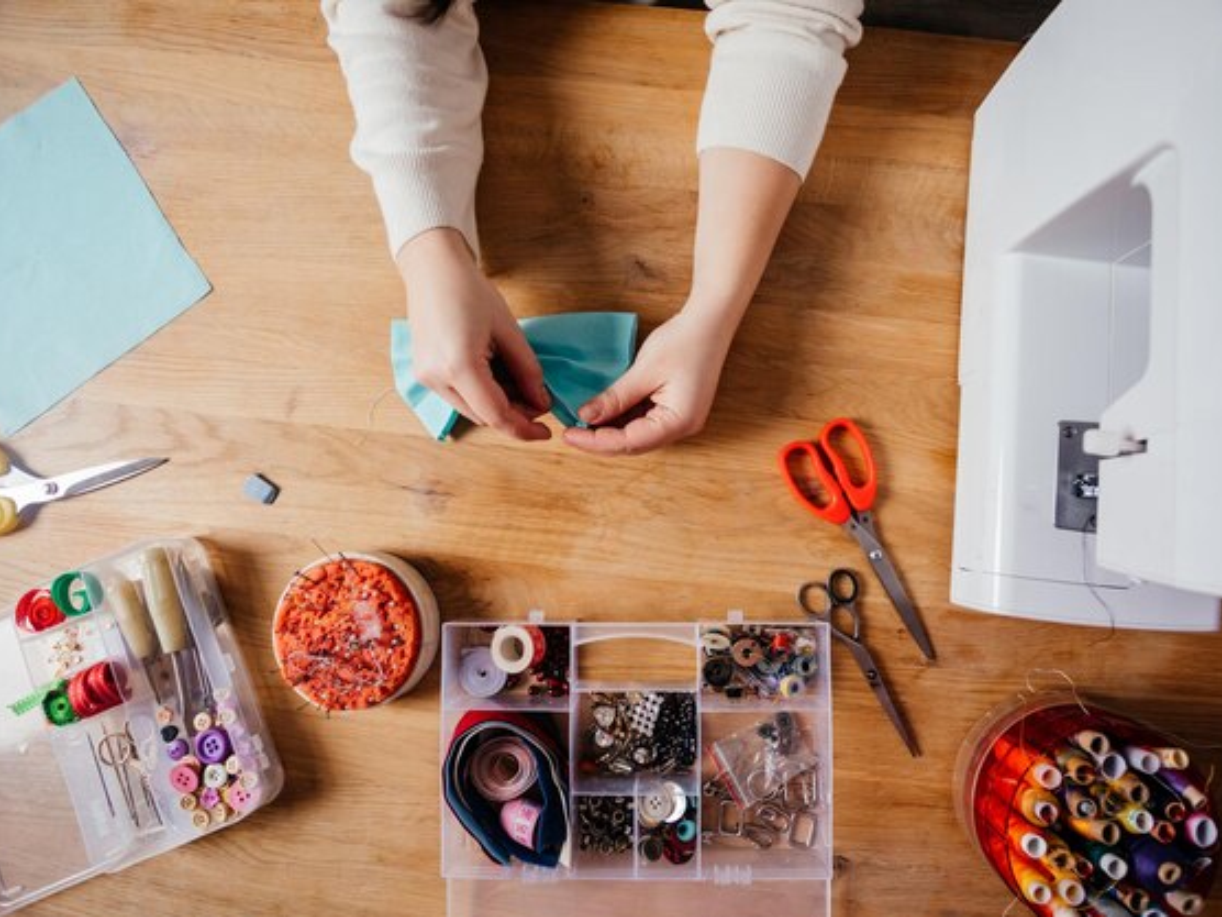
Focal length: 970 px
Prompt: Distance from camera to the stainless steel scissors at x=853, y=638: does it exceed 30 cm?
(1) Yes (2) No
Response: (1)

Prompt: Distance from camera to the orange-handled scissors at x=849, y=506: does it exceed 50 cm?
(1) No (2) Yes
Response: (2)

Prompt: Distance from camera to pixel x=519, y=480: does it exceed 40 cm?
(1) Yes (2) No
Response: (1)

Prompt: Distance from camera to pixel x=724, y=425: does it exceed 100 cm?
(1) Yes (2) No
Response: (2)

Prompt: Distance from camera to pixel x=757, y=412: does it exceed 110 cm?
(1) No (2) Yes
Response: (1)

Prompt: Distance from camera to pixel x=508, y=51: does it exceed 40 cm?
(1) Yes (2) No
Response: (1)

